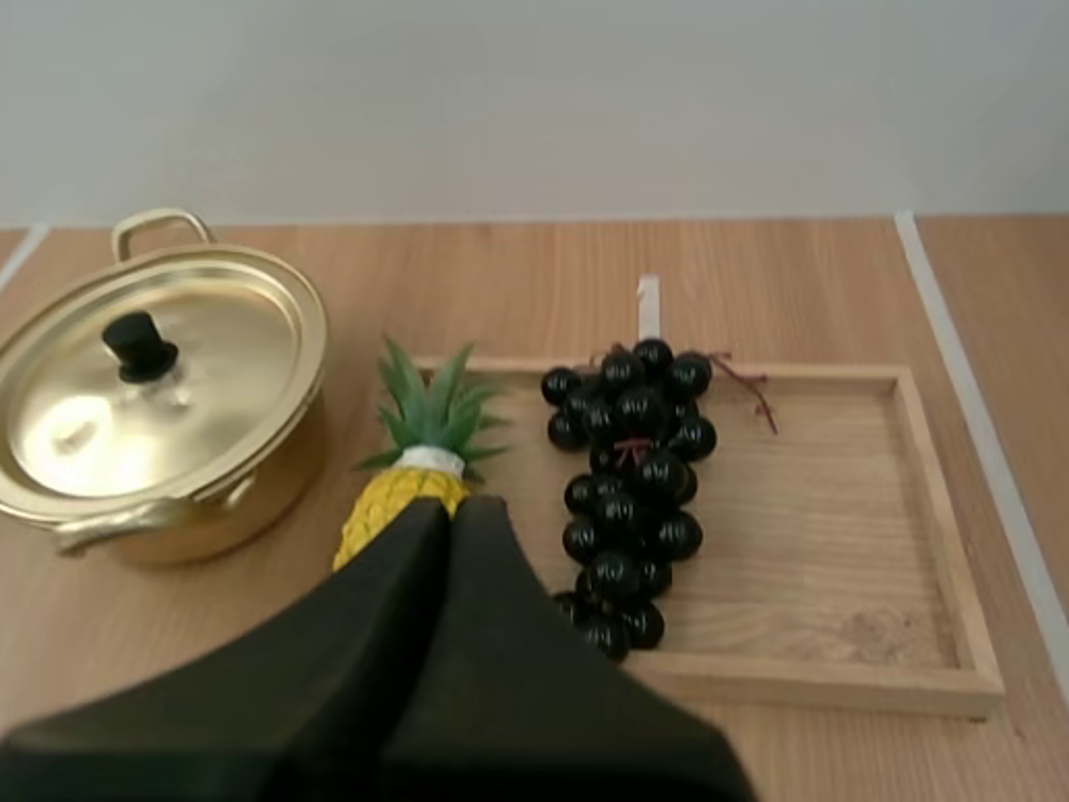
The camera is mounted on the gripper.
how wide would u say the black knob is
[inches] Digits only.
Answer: 0.8
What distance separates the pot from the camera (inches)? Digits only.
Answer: 14.0
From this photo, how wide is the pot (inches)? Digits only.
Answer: 6.4
